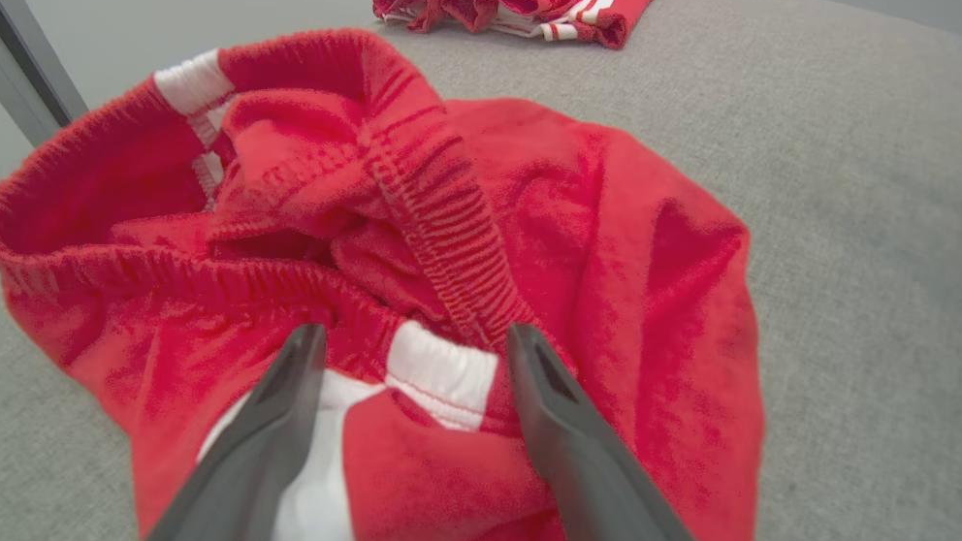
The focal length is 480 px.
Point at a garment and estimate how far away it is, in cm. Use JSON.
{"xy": [562, 6], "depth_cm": 27.7}
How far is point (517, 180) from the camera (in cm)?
11.7
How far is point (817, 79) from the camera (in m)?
0.254
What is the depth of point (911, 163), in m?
0.206
